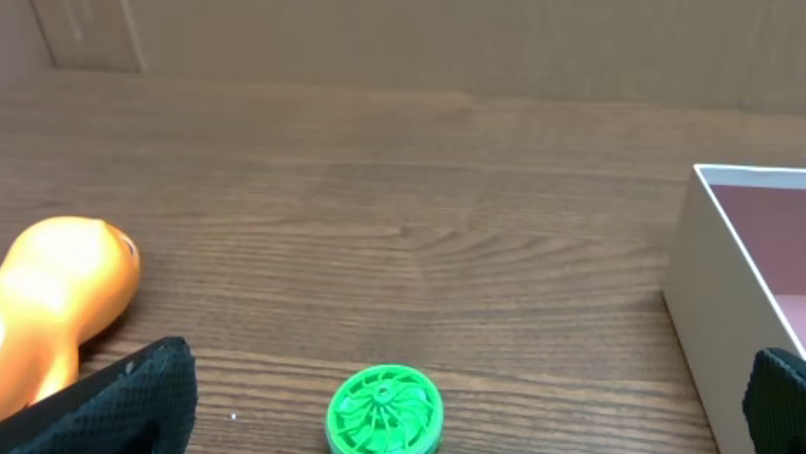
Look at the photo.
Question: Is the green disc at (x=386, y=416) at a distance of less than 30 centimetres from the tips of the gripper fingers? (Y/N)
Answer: Y.

